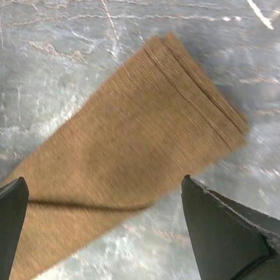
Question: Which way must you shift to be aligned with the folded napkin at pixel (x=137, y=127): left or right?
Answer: right

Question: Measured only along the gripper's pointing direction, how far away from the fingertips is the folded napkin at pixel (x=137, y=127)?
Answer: 5.8 cm

